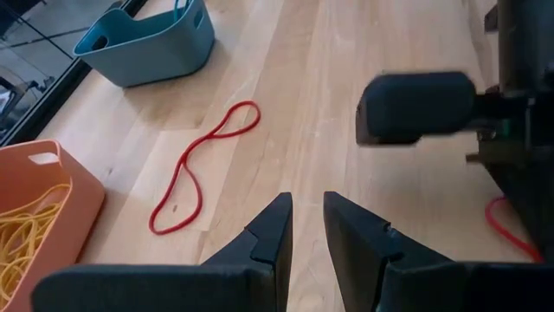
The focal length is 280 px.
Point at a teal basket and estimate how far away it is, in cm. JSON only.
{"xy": [154, 48], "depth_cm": 29.1}
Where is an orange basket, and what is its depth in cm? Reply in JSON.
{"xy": [39, 167], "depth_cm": 25.1}
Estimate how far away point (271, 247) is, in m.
0.06
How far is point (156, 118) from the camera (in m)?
0.30
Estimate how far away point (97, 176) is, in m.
0.28
